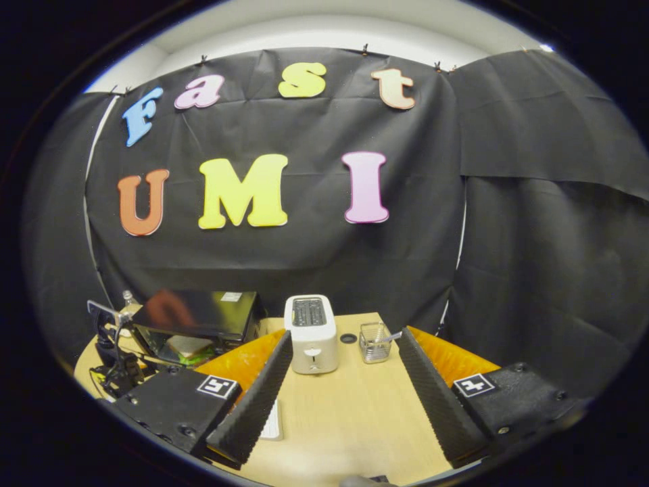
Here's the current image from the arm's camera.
What's the z-distance of the point at [366, 122] from the camera (centimeters)? No need to be exact.
73 cm.
Please compare the point at [517, 218] and the point at [364, 281] and say which is nearer to the camera.
The point at [517, 218].
How distant is the white toaster at [311, 331] from the oven at [201, 314] (centimeters)? No need to be exact.
28 cm.
Looking at this photo, is the point at [342, 116] farther from the camera than the white toaster at [311, 331]?
Yes.
Find the depth of the oven at [201, 314]. Measure in centimeters. No need to be exact.
45 cm.
Depth to the point at [313, 371], please. Measure in centimeters. No need to be exact.
46 cm.
